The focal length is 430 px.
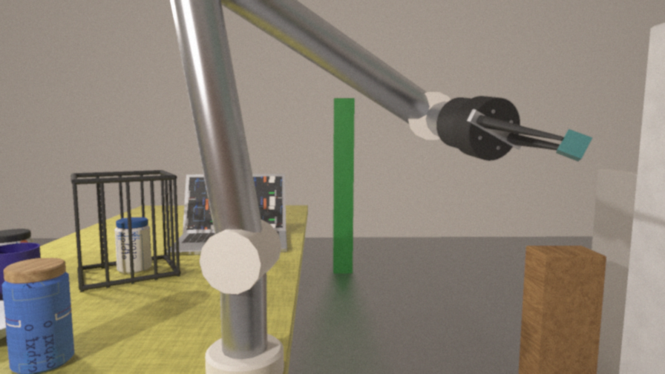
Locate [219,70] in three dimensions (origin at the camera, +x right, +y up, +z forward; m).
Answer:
(-0.129, 0.133, 0.491)

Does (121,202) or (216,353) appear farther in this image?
(121,202)

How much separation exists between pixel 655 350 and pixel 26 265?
3.945 ft

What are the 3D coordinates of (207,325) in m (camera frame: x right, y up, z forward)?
(-0.201, -0.223, 0.690)

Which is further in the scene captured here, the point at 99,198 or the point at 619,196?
the point at 619,196

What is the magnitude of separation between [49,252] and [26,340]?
0.670 m

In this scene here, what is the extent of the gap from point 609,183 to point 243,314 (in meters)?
1.972

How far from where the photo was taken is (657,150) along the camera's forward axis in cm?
93.9

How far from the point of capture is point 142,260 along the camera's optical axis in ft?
3.106

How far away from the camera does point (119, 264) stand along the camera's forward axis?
3.076 feet

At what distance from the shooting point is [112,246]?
45.96 inches

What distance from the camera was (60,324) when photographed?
1.829 feet

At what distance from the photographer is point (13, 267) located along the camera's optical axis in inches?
21.52

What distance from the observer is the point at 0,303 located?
0.700 m

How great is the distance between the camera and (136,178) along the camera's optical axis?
33.85 inches

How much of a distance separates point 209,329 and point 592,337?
1270 mm

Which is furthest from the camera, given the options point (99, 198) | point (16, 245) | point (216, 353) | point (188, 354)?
point (99, 198)

